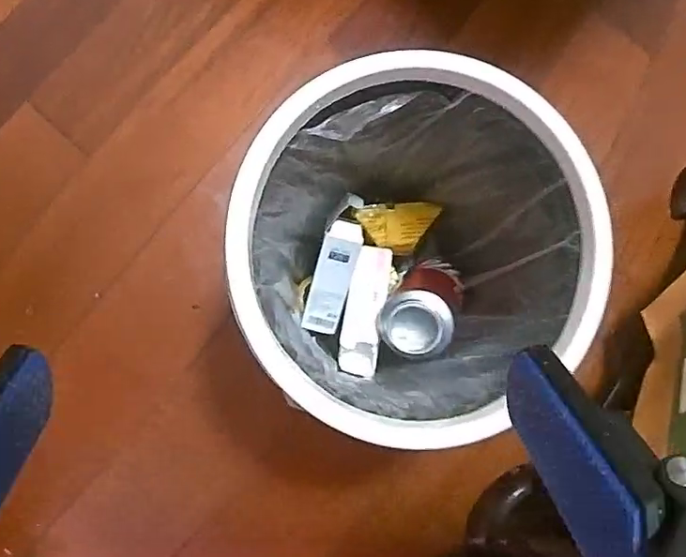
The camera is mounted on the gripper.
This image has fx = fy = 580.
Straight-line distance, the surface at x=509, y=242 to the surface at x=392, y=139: 127 mm.
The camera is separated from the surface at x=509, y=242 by 455 mm.
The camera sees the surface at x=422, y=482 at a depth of 589 mm.
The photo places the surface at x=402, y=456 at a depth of 590 mm.
